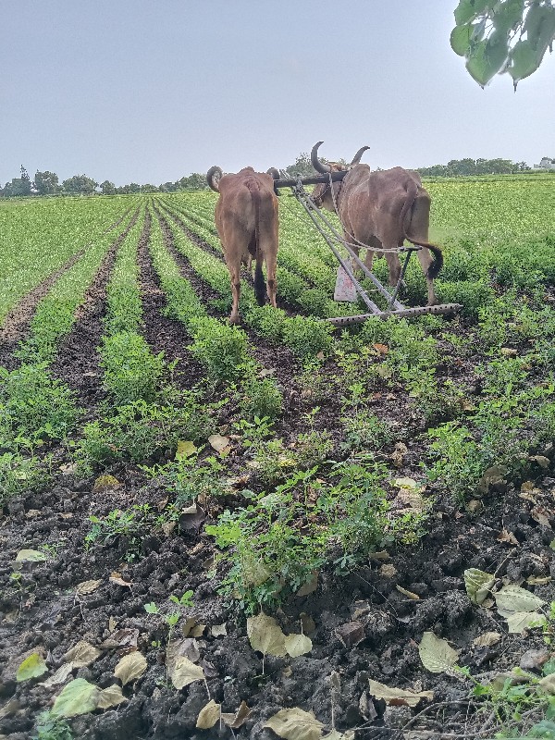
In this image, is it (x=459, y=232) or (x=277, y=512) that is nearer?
(x=277, y=512)

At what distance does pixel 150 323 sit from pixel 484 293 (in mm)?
5105

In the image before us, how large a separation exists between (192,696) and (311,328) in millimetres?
4882

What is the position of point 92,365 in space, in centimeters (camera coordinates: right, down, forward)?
(-228, -5, 773)

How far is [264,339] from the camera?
8.31 meters

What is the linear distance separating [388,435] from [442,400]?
69 cm

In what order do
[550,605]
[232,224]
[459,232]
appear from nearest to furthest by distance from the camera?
[550,605]
[232,224]
[459,232]

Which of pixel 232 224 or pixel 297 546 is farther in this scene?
pixel 232 224

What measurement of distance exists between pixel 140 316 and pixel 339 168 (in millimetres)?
4353

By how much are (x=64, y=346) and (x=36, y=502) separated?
4.86m

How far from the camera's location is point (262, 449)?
4.24 m

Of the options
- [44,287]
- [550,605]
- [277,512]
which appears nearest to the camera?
[550,605]

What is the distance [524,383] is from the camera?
5250 mm

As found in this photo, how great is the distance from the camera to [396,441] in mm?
4547

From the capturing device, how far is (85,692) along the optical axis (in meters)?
2.45

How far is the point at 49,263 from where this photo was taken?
20.4m

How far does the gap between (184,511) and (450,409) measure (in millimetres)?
2261

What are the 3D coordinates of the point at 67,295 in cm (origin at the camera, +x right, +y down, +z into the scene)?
(-432, -154, 1291)

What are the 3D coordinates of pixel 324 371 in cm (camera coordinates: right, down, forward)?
(49, 1, 655)

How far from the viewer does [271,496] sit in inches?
124

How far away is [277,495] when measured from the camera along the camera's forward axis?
10.4ft

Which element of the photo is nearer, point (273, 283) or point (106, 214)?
point (273, 283)

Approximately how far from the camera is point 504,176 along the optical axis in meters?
52.7
